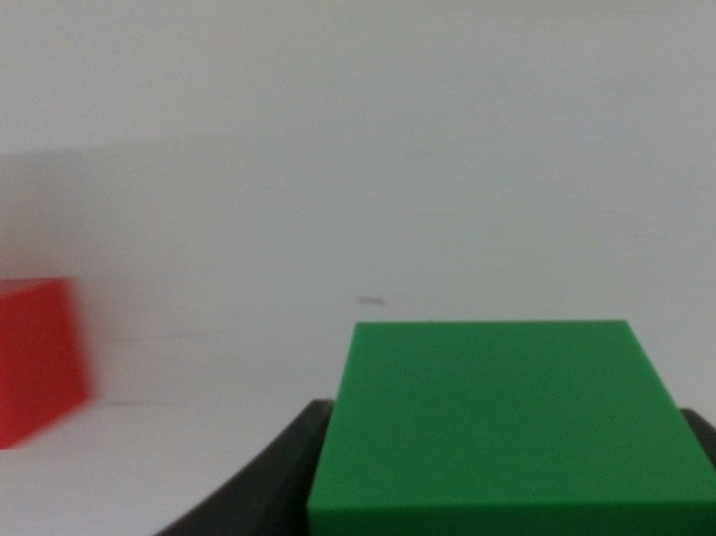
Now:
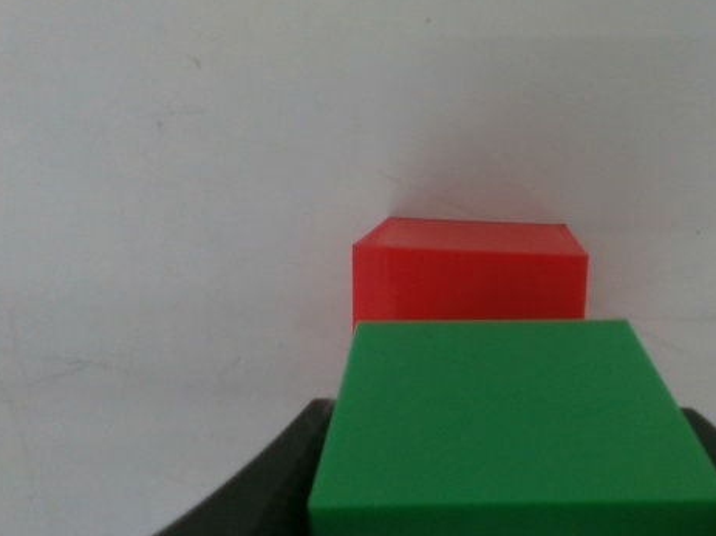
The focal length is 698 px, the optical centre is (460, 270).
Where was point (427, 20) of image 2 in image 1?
out of view
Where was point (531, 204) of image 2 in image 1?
[46, 261]
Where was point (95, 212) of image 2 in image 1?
out of view
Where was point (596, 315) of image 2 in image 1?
[108, 334]
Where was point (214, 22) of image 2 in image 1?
out of view
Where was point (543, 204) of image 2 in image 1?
[54, 260]
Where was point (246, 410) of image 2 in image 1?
out of view
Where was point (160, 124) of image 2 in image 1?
out of view
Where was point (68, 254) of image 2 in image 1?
out of view
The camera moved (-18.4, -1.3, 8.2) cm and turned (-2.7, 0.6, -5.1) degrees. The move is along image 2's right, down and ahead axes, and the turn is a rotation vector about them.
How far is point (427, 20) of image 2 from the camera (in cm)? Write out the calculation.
Match in image 1: out of view, so can't triangulate
Depth by eye ≈ 18.4 cm
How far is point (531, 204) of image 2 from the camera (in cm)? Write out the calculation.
Match in image 1: (46, 261)
Lens distortion: small
Corrected for the turn = (46, 261) rotated by (2.7, -0.6, 5.1) degrees = (39, 190)
Disparity in x = 39 − 531 = -492 px
Pixels from centre = 39 − 460 = -421 px
Depth = (focal length × move right − pixels from centre × move ahead) / disparity = (698 × (-18.4) − (-421) × 8.2) / (-492) = (-12843.2 − (-3452.2)) / (-492) = -9391 / (-492) = 19.1 cm
